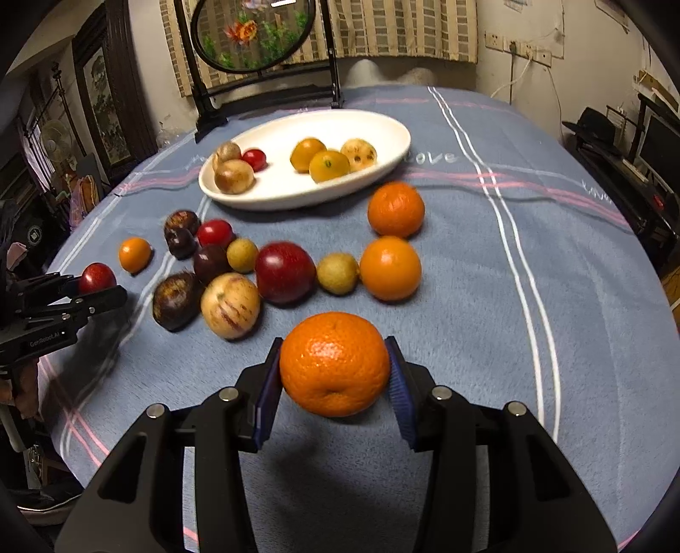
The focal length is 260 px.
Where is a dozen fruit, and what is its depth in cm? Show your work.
Pixel: (280, 272)
Edges: (280, 240), (291, 304)
Apparent size = sqrt((291 - 280)^2 + (304 - 240)^2) = 65 px
Physical size ≈ 4.0 cm
Depth = focal length * physical size / apparent size = 260 * 4.0 / 65 = 16.0 cm
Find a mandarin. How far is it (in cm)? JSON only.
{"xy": [335, 362], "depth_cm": 9.0}
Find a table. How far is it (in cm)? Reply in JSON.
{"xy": [552, 297], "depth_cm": 13.8}
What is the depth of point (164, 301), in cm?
15.7
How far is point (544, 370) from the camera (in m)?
0.109
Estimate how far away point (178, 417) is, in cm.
6.6
